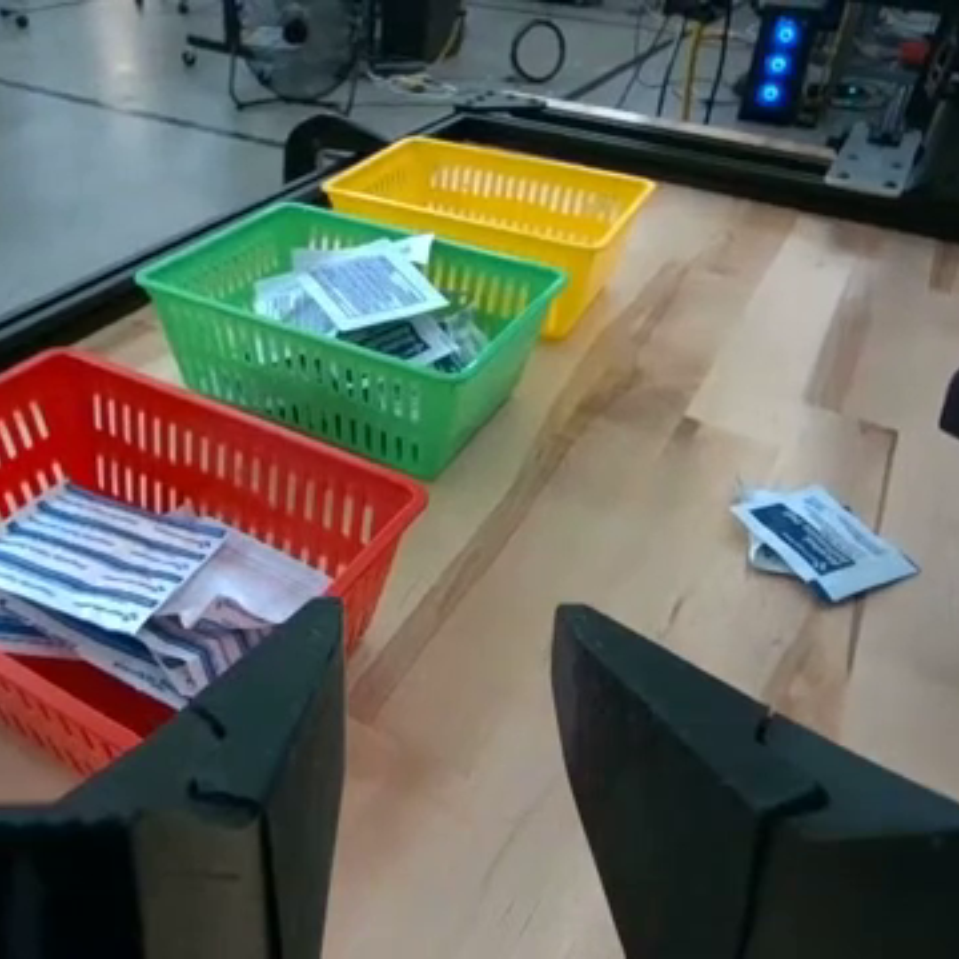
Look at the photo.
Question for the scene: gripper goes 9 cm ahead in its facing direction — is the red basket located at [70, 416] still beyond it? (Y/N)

Y

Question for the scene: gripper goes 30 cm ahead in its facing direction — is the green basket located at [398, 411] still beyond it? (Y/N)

N

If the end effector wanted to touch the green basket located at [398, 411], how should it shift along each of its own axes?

It's 0.3 cm to the left, 2.9 cm down and 21.9 cm forward.

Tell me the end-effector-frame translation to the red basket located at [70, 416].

In the end effector's own frame, reaching the red basket located at [70, 416] takes a move of 12.0 cm to the left, 2.6 cm down and 20.0 cm forward.

